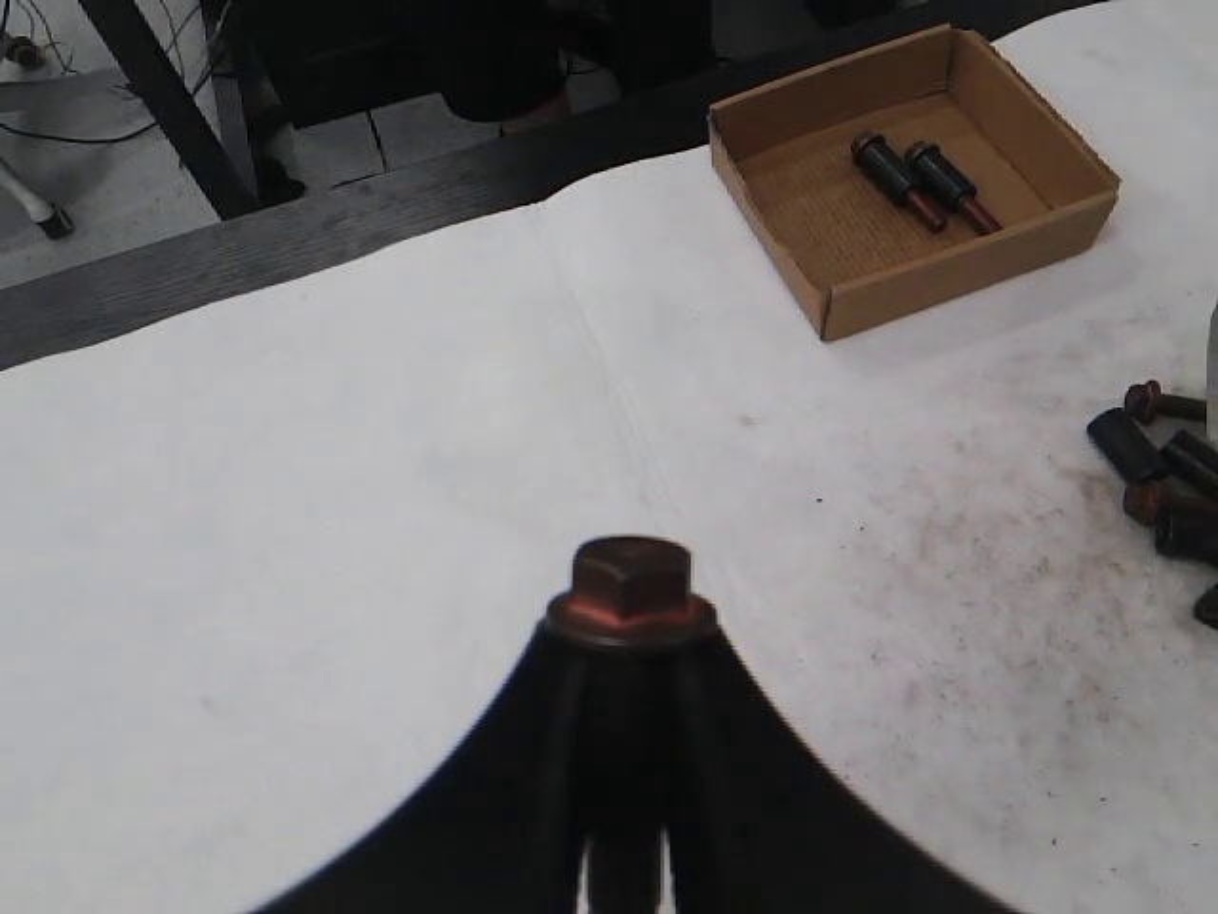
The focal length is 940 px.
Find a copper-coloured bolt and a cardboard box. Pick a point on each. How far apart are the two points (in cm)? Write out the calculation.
Copper-coloured bolt: pixel (632, 577), depth ≈ 10.6 cm
Cardboard box: pixel (963, 258), depth ≈ 45.2 cm
Gap in the image plane ≈ 19.1 cm
Depth gap = 45.2 - 10.6 = 34.6 cm
Total distance = √(gap in the image plane² + depth gap²) = √(19.1² + 34.6²) = 39.5 cm
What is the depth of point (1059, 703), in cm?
36.8
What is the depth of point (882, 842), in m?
0.069
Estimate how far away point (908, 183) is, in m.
0.506
